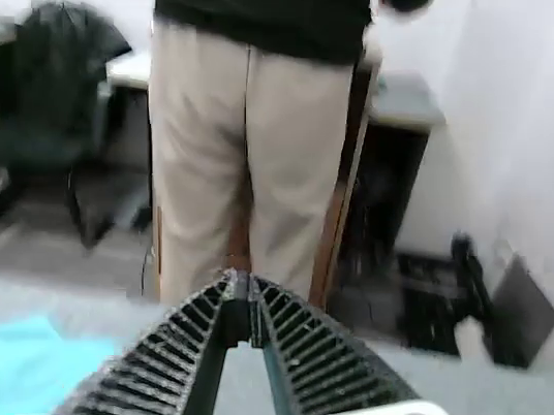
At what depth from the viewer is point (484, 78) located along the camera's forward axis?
1.358m

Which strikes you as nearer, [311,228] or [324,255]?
[311,228]

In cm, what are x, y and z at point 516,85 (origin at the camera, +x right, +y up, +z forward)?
(61.0, 31.3, 121.4)

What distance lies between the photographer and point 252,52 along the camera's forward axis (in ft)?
2.137

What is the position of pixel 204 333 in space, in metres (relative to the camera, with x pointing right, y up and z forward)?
(-0.016, -0.027, 0.102)

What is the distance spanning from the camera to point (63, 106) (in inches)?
69.87

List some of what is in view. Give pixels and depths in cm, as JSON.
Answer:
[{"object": "teal shirt", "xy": [11, 371], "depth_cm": 49.2}]

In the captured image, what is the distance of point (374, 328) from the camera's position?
55.86 inches

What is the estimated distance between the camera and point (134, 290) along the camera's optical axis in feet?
4.808

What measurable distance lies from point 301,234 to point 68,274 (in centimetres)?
100.1

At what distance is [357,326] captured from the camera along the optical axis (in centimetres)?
142.0

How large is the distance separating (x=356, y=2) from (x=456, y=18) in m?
0.991

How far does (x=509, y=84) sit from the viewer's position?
1.245 metres

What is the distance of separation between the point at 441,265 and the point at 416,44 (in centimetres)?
74.4

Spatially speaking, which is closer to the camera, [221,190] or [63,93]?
[221,190]

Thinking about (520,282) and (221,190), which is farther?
(520,282)

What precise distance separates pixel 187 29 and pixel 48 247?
1.243 m

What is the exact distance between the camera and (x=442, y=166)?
4.961ft
